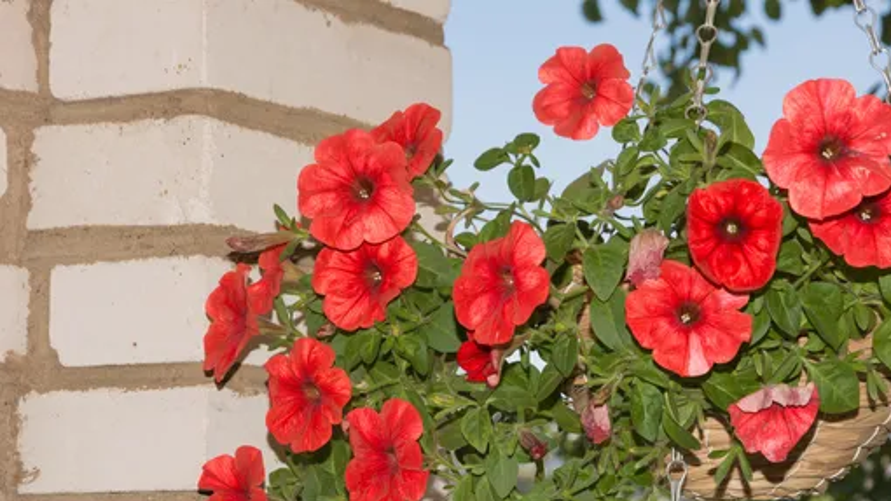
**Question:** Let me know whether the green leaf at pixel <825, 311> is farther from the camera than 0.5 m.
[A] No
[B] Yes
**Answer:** [B]

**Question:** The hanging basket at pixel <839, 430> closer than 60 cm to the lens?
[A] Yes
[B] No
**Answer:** [B]

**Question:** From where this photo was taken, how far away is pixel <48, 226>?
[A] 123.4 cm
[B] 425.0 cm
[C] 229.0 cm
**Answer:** [A]

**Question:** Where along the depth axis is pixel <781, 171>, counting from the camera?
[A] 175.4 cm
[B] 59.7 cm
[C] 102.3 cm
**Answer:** [C]

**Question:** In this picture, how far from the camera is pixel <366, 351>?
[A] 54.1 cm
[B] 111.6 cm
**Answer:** [B]

